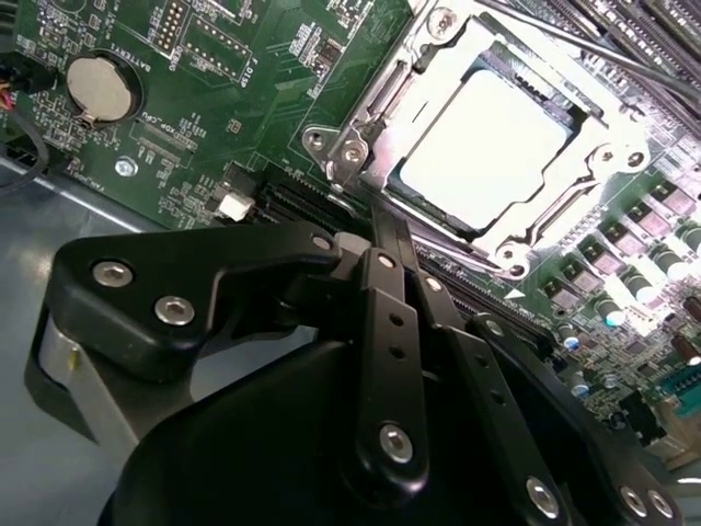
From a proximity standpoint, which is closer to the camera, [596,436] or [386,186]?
[596,436]

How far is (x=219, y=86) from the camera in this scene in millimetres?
141

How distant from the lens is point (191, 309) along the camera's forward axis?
0.076m

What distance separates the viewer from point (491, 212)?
0.154m

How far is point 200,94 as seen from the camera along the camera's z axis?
143mm

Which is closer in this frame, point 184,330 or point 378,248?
point 184,330

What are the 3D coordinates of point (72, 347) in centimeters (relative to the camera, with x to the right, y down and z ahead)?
(-4.7, 1.5, 7.3)

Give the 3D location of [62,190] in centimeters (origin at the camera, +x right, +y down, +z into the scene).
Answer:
(-10.4, -2.5, 15.6)

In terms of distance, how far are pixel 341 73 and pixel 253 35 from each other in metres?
0.029

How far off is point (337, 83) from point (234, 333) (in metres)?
0.086

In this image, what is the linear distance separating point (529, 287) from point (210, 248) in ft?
0.449

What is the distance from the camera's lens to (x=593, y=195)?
0.501 feet

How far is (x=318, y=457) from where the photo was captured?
0.066 m

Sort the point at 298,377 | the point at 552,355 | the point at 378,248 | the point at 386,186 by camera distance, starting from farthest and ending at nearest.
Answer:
the point at 552,355, the point at 386,186, the point at 378,248, the point at 298,377

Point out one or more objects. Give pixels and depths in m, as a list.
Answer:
- cpu (492, 148): 0.140 m
- round coin battery (100, 90): 0.137 m
- green motherboard (209, 99): 0.143 m

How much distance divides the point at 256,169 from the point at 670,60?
136 mm

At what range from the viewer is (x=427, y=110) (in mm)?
135

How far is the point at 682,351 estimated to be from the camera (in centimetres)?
18.8
